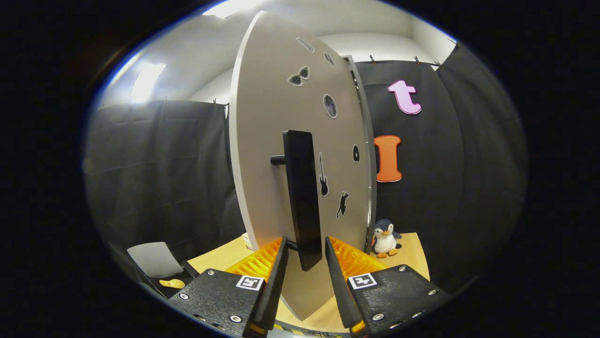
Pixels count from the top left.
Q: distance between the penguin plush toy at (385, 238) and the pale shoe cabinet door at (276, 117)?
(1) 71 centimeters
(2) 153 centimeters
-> 1
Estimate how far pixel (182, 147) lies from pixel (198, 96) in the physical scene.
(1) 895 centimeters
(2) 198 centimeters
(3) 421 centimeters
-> 2
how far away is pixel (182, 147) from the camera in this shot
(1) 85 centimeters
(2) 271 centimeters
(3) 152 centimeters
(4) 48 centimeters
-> 1
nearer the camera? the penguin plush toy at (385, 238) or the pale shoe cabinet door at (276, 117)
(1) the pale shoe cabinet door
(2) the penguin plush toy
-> 1
